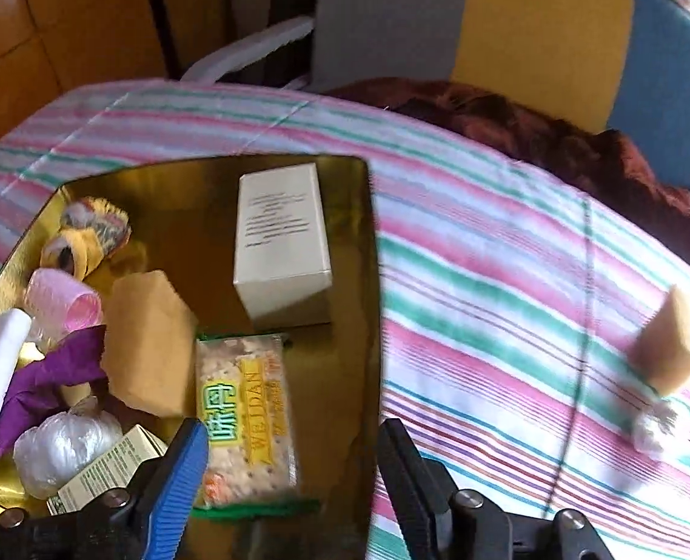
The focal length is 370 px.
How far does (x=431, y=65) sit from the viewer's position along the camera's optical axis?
0.78 m

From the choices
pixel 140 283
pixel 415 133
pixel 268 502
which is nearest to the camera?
pixel 268 502

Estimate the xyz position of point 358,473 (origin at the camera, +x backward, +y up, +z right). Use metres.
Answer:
(-0.178, -0.101, 0.009)

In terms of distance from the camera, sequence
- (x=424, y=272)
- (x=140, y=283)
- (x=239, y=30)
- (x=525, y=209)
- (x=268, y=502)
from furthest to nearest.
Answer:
(x=239, y=30) → (x=525, y=209) → (x=424, y=272) → (x=140, y=283) → (x=268, y=502)

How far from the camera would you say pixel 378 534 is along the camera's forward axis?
0.16 meters

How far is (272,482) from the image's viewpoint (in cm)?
15.2

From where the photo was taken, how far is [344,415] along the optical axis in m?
0.20

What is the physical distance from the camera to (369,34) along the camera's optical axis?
2.603 ft

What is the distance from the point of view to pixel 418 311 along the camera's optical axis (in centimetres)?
24.5

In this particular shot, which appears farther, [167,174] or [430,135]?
[430,135]

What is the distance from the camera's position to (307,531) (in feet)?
0.52

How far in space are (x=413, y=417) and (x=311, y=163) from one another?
0.18 m

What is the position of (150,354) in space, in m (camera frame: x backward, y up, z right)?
(-0.157, -0.034, -0.092)

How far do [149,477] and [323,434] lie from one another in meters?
0.13

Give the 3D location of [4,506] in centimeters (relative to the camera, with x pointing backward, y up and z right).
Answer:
(-13.4, -14.8, -22.5)

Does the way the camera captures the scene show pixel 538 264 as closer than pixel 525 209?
Yes

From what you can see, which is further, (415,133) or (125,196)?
(415,133)

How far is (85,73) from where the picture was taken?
0.72 m

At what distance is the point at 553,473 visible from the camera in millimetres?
180

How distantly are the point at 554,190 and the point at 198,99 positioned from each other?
46.8 centimetres

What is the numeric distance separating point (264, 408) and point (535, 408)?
167 millimetres

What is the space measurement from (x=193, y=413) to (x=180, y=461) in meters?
0.11

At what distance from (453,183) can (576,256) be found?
0.438 feet
